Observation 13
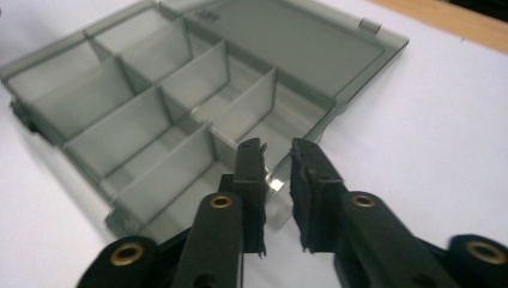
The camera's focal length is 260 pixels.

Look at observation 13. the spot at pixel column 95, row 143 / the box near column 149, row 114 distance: 3.8 centimetres
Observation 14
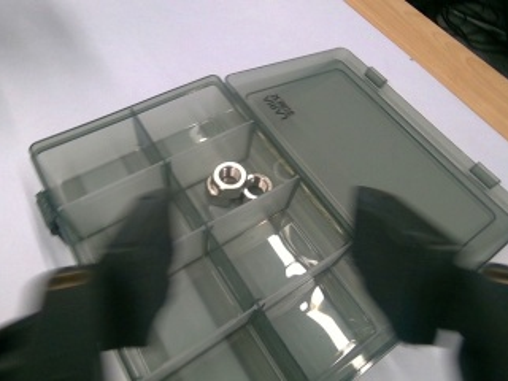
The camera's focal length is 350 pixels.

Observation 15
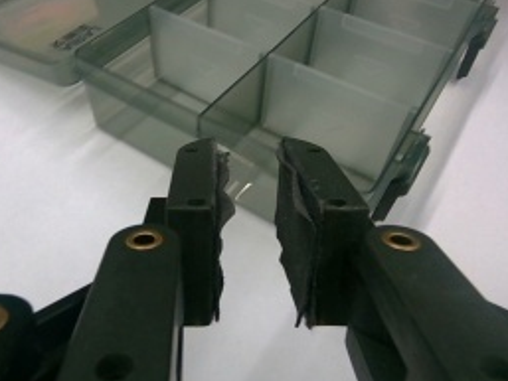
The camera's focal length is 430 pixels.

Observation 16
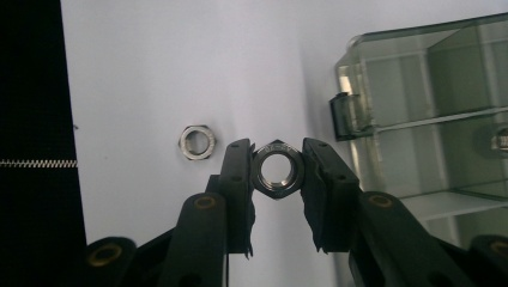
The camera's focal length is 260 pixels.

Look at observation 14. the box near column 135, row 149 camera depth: 24.8 centimetres
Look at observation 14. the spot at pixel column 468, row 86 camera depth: 35.5 centimetres
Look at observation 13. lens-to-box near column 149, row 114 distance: 17.6 centimetres
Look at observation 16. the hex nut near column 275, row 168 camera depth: 17.0 centimetres
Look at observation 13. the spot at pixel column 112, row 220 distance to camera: 11.1 centimetres
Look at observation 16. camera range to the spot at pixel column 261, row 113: 17.0 centimetres
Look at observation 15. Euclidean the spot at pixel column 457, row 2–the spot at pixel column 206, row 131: 15.2 centimetres
